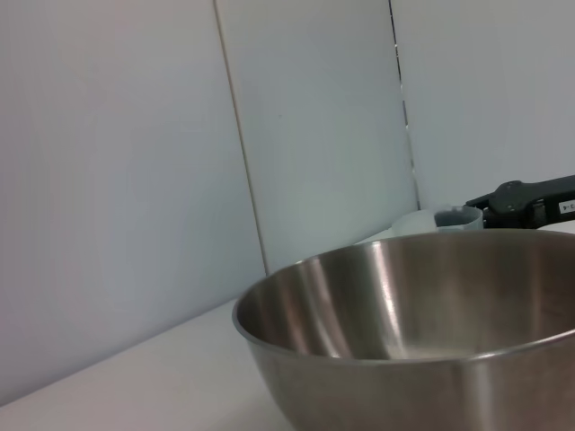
Q: How far into the scene is pixel column 285, row 249, counting from the camera (inches)?
A: About 29.0 inches
Q: the depth at pixel column 458, row 200 (inches)?
A: About 36.0 inches
Q: Pixel column 151, row 357 closer than 40 inches to the lens?
A: Yes
